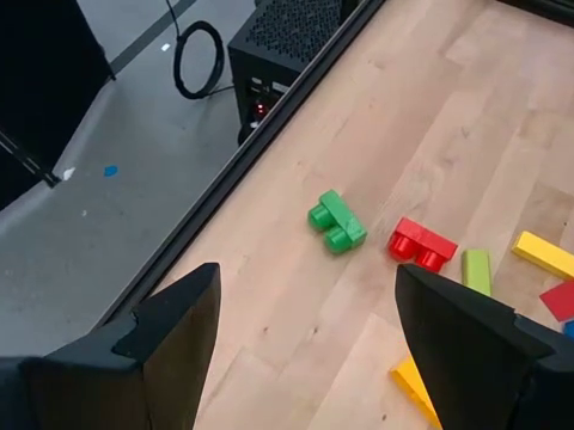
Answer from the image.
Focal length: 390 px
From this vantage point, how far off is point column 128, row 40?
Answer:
Approximately 170.7 cm.
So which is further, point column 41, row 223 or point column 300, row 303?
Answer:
Point column 41, row 223 is more distant.
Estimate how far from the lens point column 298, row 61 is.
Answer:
I'd say 91.6 cm.
